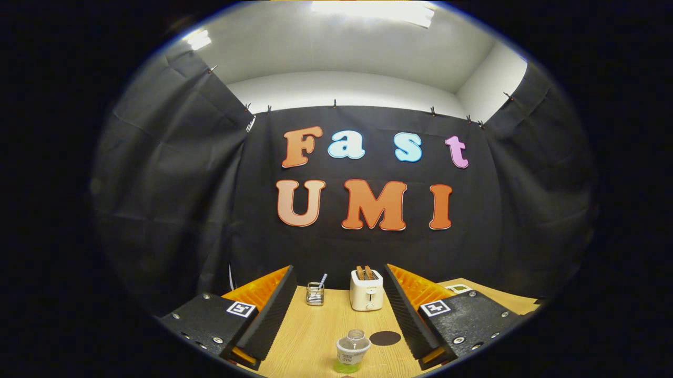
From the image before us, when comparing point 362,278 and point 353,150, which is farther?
point 353,150

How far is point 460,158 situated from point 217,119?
5.524ft

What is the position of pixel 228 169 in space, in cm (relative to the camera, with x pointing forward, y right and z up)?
(90.2, -70.1, 19.0)

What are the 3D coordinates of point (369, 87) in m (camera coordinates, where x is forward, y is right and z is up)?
(2.040, 0.431, 1.841)

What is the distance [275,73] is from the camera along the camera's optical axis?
212.3 cm

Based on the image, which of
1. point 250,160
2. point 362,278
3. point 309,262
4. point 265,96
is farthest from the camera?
point 265,96

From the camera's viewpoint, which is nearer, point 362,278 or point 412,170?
point 362,278

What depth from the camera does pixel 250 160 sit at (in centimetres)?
100.3

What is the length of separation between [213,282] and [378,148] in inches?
52.97

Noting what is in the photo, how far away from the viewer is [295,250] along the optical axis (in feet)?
2.90

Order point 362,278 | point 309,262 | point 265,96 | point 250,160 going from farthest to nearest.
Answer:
point 265,96 > point 250,160 > point 309,262 > point 362,278

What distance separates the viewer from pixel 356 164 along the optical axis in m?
0.98

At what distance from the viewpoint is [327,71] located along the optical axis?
215.9cm

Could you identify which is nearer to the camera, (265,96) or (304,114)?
(304,114)

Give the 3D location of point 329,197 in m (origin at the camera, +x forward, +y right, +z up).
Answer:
(0.930, -0.058, -0.008)

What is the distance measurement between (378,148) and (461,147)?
0.70 m

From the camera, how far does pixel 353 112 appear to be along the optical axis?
1151 mm

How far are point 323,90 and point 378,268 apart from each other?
98.76 inches

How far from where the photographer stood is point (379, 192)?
92.0 cm

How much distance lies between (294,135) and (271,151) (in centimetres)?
19.8

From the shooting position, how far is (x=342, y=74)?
2.13m

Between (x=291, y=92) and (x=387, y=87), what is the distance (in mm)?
1444

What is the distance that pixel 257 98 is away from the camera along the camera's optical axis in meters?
1.98
